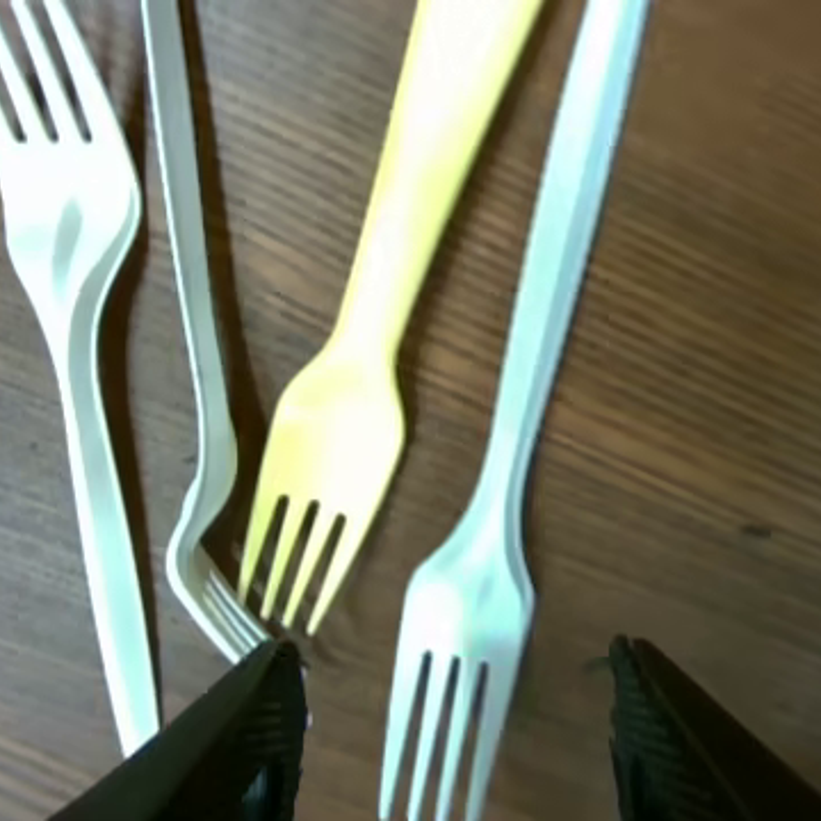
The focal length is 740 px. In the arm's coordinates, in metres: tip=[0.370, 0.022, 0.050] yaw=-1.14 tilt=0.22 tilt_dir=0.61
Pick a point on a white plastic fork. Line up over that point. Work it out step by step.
White plastic fork: at (470, 591)
Going straight down, the gripper lands at: (471, 508)
Offset right in the picture ≈ 0.000 m
Offset up in the picture ≈ -0.019 m
Picture right, in the arm's axes = (cos(yaw), sin(yaw)) = (cos(-1.14), sin(-1.14)) = (0.418, -0.909)
Picture up, in the arm's axes = (-sin(yaw), cos(yaw)) = (0.909, 0.418)
Move = offset right × picture right + offset up × picture up = 0.000 × (0.418, -0.909) + (-0.019) × (0.909, 0.418) = (-0.017, -0.008) m
New position = tip + move = (0.370, 0.022) + (-0.017, -0.008) = (0.353, 0.014) m
Distance to move = √((-0.017)² + (-0.008)²) = 0.019 m
Already lined up (within 0.02 m)? 0.019 < 0.02, so yes
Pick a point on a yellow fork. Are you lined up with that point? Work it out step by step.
Yellow fork: at (334, 448)
Going straight down, the gripper lands at: (471, 508)
Offset right in the picture ≈ -0.027 m
Offset up in the picture ≈ 0.013 m
Picture right, in the arm's axes = (cos(yaw), sin(yaw)) = (cos(-1.14), sin(-1.14)) = (0.418, -0.909)
Picture up, in the arm's axes = (-sin(yaw), cos(yaw)) = (0.909, 0.418)
Move = offset right × picture right + offset up × picture up = -0.027 × (0.418, -0.909) + 0.013 × (0.909, 0.418) = (0.001, 0.030) m
New position = tip + move = (0.370, 0.022) + (0.001, 0.030) = (0.371, 0.052) m
Distance to move = √(0.001² + 0.030²) = 0.030 m
Lined up (within 0.02 m)? 0.030 ≥ 0.02, so no
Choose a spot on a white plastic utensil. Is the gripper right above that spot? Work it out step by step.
White plastic utensil: at (197, 315)
Going straight down, the gripper lands at: (471, 508)
Offset right in the picture ≈ -0.055 m
Offset up in the picture ≈ 0.039 m
Picture right, in the arm's axes = (cos(yaw), sin(yaw)) = (cos(-1.14), sin(-1.14)) = (0.418, -0.909)
Picture up, in the arm's axes = (-sin(yaw), cos(yaw)) = (0.909, 0.418)
Move = offset right × picture right + offset up × picture up = -0.055 × (0.418, -0.909) + 0.039 × (0.909, 0.418) = (0.012, 0.066) m
New position = tip + move = (0.370, 0.022) + (0.012, 0.066) = (0.382, 0.088) m
Distance to move = √(0.012² + 0.066²) = 0.067 m
Lined up (within 0.02 m)? 0.067 ≥ 0.02, so no
